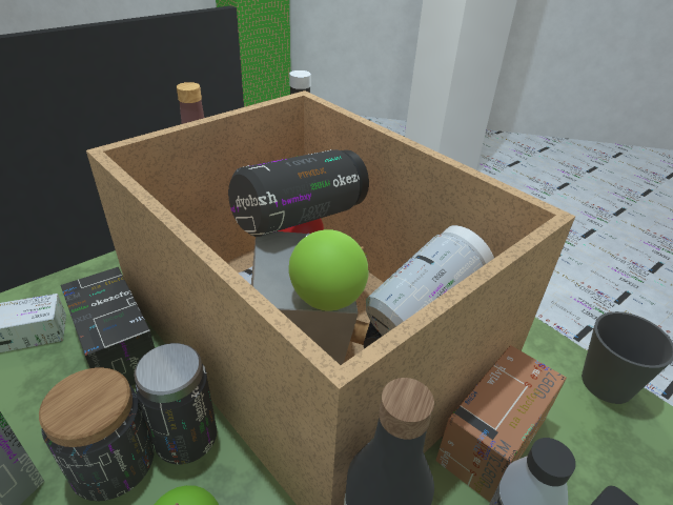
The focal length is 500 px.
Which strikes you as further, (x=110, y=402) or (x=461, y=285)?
(x=110, y=402)

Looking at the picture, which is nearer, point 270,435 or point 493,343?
point 270,435

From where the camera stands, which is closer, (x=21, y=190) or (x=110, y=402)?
(x=110, y=402)

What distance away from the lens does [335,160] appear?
0.542m

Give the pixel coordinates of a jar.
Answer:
(297, 190)

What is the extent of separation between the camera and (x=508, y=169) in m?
2.489

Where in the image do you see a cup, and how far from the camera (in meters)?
(630, 344), 0.581 meters

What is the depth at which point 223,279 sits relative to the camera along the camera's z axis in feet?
1.236

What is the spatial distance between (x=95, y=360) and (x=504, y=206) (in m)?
0.447

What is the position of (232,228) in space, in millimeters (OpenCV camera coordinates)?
(-148, -34, 710)

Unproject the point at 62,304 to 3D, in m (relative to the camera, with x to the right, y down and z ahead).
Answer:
(-0.360, 0.068, 0.655)

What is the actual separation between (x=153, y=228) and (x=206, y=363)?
0.146 metres

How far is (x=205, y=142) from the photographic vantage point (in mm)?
610

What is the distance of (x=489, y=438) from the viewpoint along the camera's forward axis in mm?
442

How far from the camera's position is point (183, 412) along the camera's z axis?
1.437 feet

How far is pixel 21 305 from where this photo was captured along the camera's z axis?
597 millimetres

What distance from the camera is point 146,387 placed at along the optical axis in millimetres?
422

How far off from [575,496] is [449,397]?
6.20 inches

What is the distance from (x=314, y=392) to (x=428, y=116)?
1.887 meters
